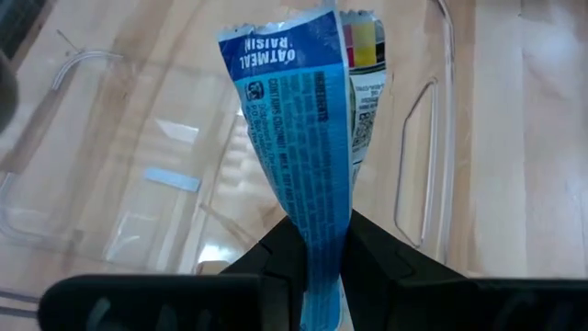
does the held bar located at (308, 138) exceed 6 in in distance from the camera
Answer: No.
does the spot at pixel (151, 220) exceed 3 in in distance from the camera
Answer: Yes.
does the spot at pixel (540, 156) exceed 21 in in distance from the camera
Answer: No.
